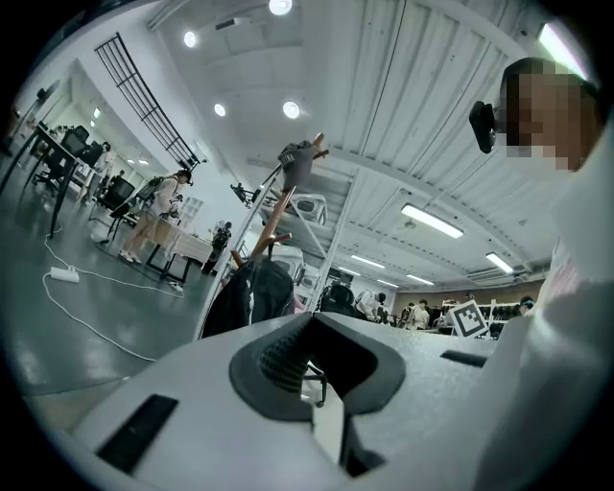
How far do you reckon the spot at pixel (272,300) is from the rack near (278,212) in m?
0.28 meters
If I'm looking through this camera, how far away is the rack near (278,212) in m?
0.47 meters
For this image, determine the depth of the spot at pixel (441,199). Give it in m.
1.61 meters
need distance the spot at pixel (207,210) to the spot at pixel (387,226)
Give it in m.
5.09 meters
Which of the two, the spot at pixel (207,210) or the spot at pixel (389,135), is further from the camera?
the spot at pixel (207,210)
